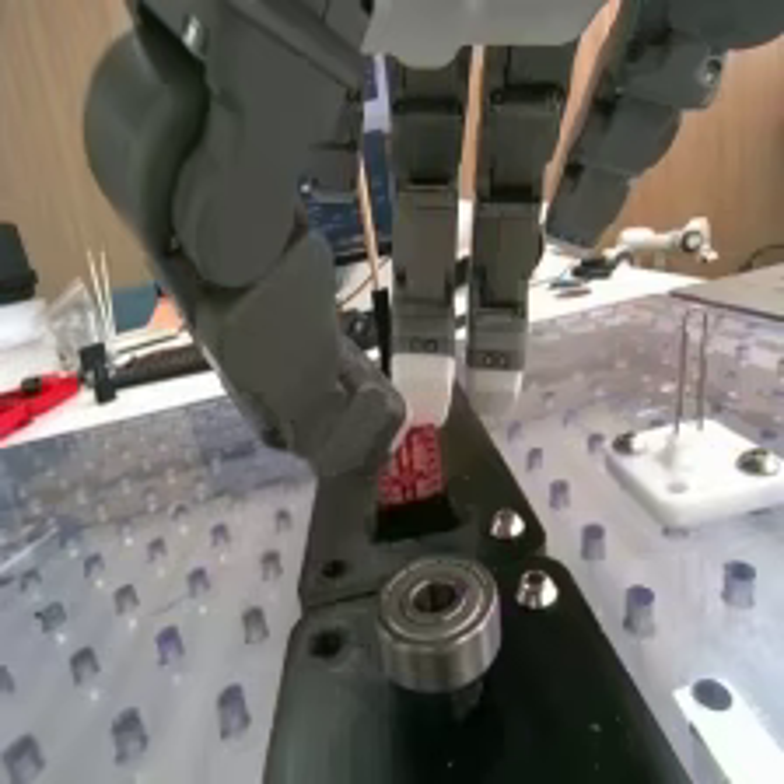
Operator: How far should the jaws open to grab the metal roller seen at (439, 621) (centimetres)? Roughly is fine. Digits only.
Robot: 2
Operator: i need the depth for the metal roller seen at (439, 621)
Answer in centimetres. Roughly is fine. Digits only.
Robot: 9
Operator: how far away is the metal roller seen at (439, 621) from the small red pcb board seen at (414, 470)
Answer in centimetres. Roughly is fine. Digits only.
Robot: 6
